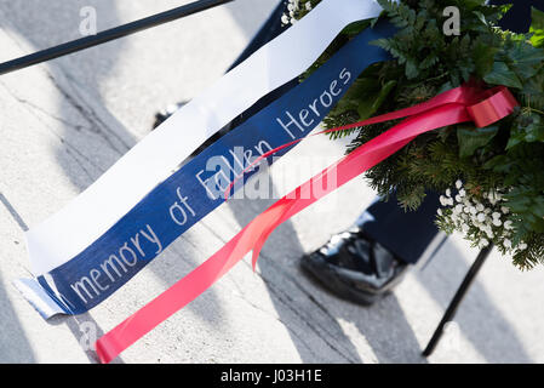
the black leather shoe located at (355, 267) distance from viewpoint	2.08m.
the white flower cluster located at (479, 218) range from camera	1.51m.
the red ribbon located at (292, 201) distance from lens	1.56m.
